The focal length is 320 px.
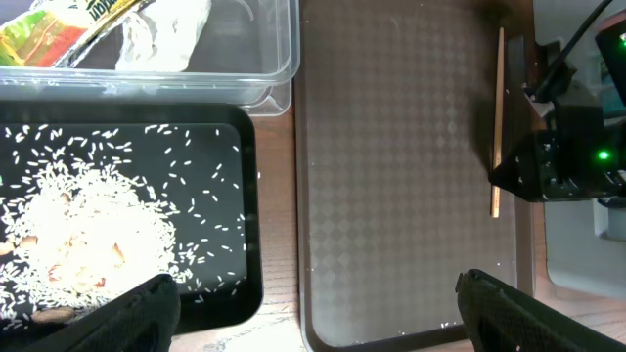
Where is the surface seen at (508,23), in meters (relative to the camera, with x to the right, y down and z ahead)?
(0.248, -0.197, 0.405)

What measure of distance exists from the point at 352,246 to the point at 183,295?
17.0 centimetres

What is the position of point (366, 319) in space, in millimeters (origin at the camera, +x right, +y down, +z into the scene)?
(54, 153, 339)

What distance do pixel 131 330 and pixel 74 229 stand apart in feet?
0.81

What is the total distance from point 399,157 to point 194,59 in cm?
23.3

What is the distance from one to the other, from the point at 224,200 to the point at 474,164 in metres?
0.29

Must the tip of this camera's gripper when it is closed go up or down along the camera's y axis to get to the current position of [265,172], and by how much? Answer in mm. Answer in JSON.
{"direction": "up", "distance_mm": 38}

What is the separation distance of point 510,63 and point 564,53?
0.279 feet

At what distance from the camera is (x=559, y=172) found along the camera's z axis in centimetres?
28.9

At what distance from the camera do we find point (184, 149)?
29.1cm

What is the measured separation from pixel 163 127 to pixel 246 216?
0.11 meters

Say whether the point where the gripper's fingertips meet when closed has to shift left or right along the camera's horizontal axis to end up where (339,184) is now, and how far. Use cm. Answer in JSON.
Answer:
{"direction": "right", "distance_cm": 2.7}

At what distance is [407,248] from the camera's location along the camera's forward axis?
1.166ft

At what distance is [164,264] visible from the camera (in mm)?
284

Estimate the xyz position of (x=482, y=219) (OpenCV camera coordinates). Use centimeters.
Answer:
(20.4, 5.2, 38.6)

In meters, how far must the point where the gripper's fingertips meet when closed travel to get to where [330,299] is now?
0.25

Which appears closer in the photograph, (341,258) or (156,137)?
(156,137)

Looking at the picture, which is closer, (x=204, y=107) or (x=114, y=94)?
(x=114, y=94)

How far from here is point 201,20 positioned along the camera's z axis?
26.8 cm

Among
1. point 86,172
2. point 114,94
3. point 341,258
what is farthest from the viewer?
point 341,258

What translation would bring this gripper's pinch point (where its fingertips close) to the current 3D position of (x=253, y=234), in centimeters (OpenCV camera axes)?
(-5.8, 2.1, 20.8)

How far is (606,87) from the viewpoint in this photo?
0.36 m

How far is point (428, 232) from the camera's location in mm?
364

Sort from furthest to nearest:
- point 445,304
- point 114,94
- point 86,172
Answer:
1. point 445,304
2. point 86,172
3. point 114,94

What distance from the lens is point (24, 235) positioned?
0.838 feet

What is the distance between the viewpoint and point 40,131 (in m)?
0.26

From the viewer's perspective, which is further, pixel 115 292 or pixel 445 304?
pixel 445 304
